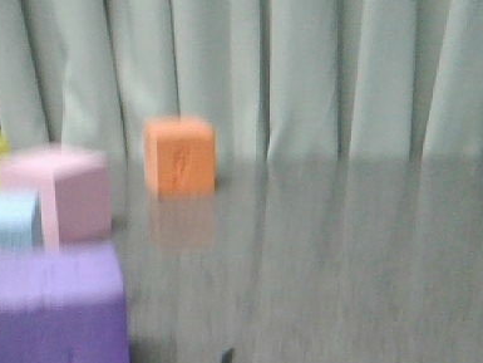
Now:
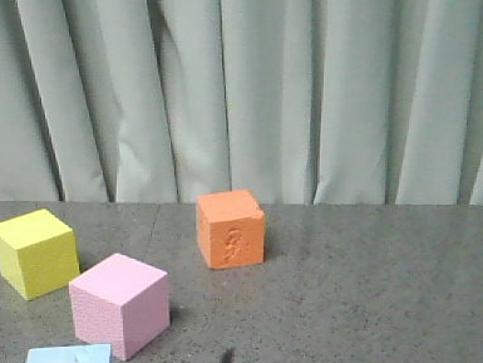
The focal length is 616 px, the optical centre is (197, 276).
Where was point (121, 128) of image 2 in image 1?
[65, 70]
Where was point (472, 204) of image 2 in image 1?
[425, 155]
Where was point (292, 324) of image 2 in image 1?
[245, 228]
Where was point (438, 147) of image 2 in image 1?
[388, 92]
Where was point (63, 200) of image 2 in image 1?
hidden
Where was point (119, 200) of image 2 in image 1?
hidden
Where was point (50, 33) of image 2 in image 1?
out of view
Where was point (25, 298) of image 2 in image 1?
out of view
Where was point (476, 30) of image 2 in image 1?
out of view
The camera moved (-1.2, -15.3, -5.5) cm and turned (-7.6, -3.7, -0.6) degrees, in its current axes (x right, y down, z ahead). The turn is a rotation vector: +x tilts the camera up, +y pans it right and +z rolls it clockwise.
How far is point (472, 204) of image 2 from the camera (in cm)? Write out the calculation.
Match in image 1: (425, 155)
Lens distortion: small
Corrected for the turn = (425, 155) rotated by (7.6, 3.7, 0.6) degrees = (483, 65)
Disparity in y = 65 - 204 = -139 px
Pixels from centre = 65 - 276 = -211 px
Depth = (focal length · move down - pixels from centre · move ahead) / disparity = (616 · (-15.3) - (-211) · (-5.5)) / (-139) = (-9424.8 - 1160.5) / (-139) = -10585.3 / (-139) = 76.2 cm
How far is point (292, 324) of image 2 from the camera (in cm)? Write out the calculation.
Match in image 1: (245, 228)
Lens distortion: small
Corrected for the turn = (245, 228) rotated by (7.6, 3.7, 0.6) degrees = (288, 144)
Disparity in y = 144 - 324 = -180 px
Pixels from centre = 144 - 276 = -132 px
Depth = (focal length · move down - pixels from centre · move ahead) / disparity = (616 · (-15.3) - (-132) · (-5.5)) / (-180) = (-9424.8 - 726) / (-180) = -10150.8 / (-180) = 56.4 cm
